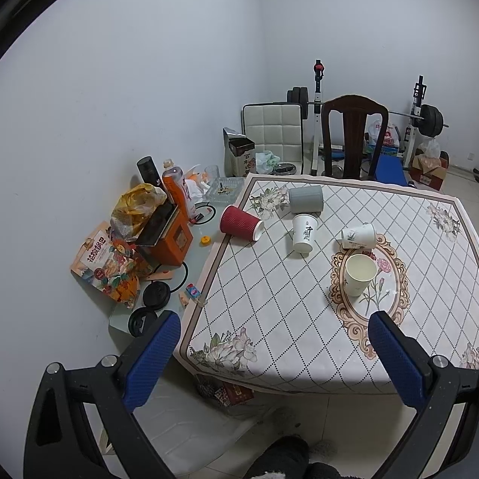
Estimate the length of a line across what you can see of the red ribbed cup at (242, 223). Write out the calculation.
Actual span ≈ 7.9 cm
Endpoints: (236, 238), (247, 212)
Span in pixels = √((247 - 236)² + (238 - 212)²) = 28 px
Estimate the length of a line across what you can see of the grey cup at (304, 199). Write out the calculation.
Actual span ≈ 10.2 cm
Endpoints: (289, 201), (323, 198)
Span in pixels = √((323 - 289)² + (201 - 198)²) = 34 px
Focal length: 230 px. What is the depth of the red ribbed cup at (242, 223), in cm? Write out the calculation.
Distance from the camera = focal length · actual span / span in pixels = 230 · 7.9 / 28 = 64.9 cm
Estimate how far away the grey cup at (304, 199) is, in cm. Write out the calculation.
Distance from the camera = focal length · actual span / span in pixels = 230 · 10.2 / 34 = 69.0 cm
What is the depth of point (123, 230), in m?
0.559
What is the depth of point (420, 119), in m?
1.575
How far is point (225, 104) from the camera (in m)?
1.147
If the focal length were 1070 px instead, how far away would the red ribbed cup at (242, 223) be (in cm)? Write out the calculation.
Distance from the camera = focal length · actual span / span in pixels = 1070 · 7.9 / 28 = 301.9 cm
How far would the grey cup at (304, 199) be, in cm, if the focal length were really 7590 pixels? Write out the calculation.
Distance from the camera = focal length · actual span / span in pixels = 7590 · 10.2 / 34 = 2277.0 cm
